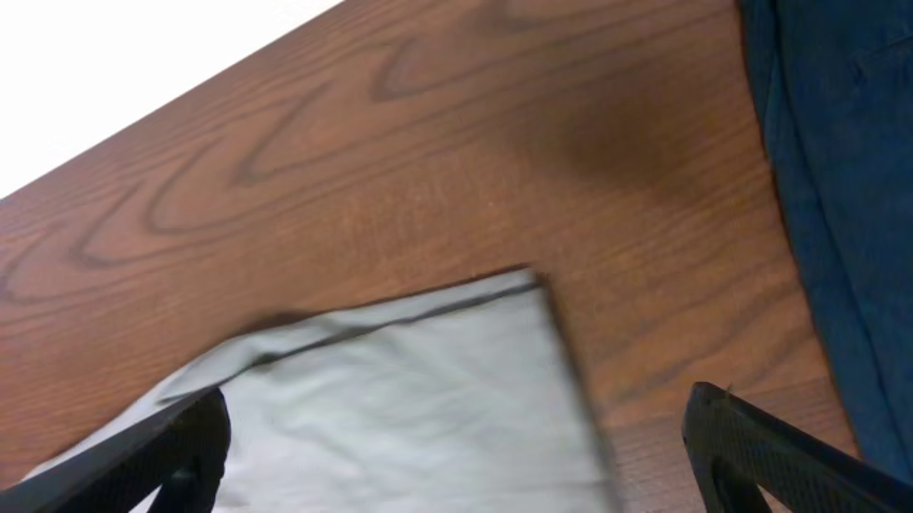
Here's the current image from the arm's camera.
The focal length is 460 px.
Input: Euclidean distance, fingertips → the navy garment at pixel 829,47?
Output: Approximately 276 mm.
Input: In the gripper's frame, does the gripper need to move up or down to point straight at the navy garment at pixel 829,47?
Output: Up.
